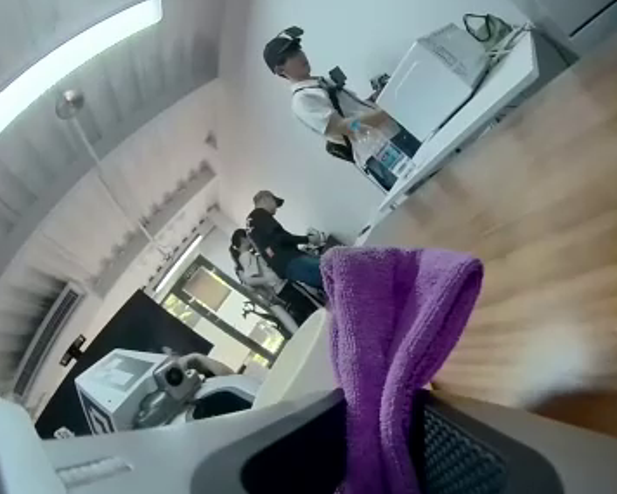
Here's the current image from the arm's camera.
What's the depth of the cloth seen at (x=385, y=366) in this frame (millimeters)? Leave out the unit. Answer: 84
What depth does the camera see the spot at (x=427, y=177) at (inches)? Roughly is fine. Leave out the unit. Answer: 26
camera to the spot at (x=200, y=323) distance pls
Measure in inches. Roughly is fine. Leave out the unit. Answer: 194
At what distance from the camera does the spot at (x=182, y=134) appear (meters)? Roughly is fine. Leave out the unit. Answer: 3.23
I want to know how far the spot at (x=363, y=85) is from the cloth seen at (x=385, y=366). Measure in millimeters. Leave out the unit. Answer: 2181
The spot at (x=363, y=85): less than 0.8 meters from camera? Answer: No
